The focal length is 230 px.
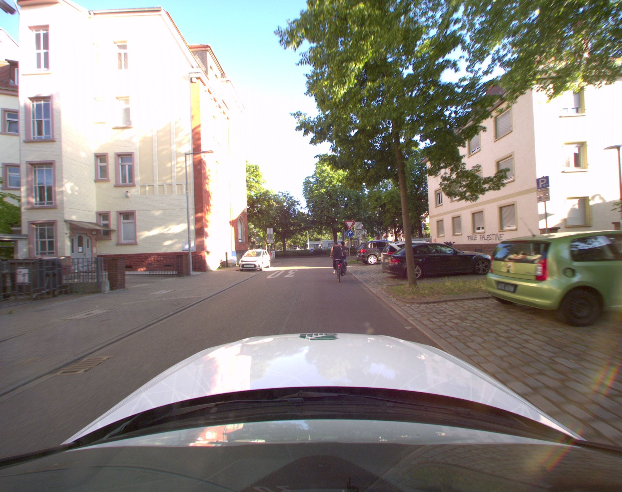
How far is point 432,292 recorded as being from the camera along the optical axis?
632cm

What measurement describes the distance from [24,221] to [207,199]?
14126 millimetres

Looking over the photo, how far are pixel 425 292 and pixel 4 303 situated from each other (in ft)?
39.9

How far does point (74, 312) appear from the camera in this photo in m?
5.98

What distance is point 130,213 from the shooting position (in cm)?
1612

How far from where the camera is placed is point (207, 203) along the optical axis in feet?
54.4

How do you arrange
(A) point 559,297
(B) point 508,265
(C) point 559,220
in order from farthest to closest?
1. (C) point 559,220
2. (B) point 508,265
3. (A) point 559,297

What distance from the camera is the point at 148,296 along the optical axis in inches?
305

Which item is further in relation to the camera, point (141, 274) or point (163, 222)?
point (163, 222)

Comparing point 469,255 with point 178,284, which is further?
point 178,284

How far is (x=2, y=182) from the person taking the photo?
17029 mm

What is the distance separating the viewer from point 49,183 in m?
15.6

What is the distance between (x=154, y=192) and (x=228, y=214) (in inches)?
229

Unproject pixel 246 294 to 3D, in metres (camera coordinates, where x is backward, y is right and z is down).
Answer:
(-7.95, -2.34, 1.67)

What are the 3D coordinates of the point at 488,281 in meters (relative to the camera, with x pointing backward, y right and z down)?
(-5.00, 3.73, 0.79)

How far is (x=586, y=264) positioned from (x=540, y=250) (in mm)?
584

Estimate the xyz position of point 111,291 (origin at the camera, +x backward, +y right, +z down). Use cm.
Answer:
(-833, -731, 167)

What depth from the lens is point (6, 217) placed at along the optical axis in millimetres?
17068

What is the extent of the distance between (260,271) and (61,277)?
9404 mm

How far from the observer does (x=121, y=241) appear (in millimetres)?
16106

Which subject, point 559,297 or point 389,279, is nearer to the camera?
point 559,297

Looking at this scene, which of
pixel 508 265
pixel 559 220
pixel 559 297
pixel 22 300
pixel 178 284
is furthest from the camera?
pixel 559 220

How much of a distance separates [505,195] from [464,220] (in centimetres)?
441
